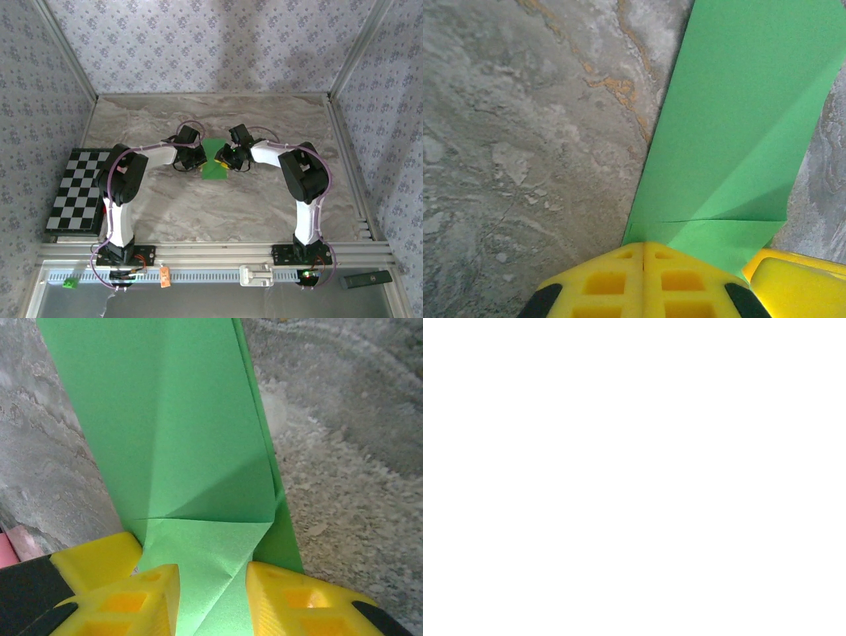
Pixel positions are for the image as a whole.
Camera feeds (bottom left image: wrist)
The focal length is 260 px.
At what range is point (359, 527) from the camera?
6.5cm

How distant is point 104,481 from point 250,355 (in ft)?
0.343

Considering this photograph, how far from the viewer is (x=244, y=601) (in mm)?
99

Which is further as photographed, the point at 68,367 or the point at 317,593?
the point at 68,367

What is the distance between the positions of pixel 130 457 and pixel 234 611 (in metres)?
0.079

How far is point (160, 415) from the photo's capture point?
9.5 centimetres

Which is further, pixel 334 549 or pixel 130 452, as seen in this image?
pixel 130 452

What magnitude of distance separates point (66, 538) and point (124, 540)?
114 mm

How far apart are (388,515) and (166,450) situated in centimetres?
7.4

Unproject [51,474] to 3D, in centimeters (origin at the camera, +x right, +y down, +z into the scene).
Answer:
(-11.5, -0.2, 18.3)

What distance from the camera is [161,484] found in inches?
4.27

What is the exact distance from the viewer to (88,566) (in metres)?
0.110

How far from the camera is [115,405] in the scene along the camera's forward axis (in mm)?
110

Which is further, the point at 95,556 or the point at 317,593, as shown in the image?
the point at 95,556

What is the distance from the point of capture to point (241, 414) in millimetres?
74

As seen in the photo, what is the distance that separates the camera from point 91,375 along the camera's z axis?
0.371ft

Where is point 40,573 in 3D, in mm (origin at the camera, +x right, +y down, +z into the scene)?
(-69, 38, 102)
